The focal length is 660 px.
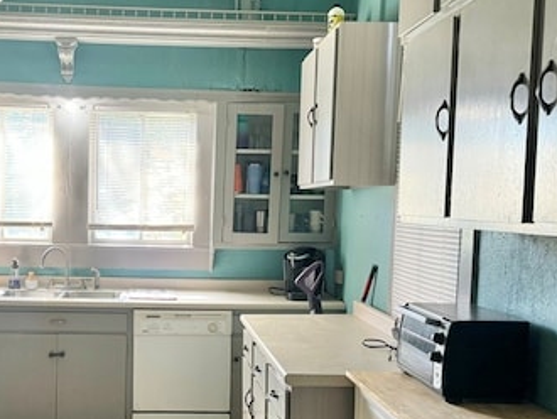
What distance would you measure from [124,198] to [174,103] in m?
0.74

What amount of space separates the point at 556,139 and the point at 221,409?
3.10m

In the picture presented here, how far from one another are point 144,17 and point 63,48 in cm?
58

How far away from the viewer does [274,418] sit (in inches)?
104

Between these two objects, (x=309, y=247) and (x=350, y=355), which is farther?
(x=309, y=247)

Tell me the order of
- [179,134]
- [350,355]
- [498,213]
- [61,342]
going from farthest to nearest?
[179,134] → [61,342] → [350,355] → [498,213]

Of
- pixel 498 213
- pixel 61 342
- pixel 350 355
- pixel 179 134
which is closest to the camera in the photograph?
pixel 498 213

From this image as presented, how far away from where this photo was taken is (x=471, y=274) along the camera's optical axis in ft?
8.19

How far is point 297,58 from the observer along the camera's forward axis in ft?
15.4

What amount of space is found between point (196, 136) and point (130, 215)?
2.35ft

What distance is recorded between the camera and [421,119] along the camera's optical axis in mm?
2345

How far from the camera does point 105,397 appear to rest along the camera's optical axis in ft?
13.1

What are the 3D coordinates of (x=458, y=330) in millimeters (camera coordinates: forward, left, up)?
(1977, -507, -350)

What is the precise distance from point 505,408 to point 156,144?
322cm

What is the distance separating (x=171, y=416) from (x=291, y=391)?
199cm

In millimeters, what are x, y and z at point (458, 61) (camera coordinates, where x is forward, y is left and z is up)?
(2062, -507, 420)

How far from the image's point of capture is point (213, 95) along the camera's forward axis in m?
4.57

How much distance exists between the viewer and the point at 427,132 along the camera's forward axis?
228cm

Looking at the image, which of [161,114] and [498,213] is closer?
[498,213]

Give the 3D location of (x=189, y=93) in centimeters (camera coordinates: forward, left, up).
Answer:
(457, 61, 78)

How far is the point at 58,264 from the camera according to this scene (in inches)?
176

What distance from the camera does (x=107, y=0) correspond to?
14.7 ft
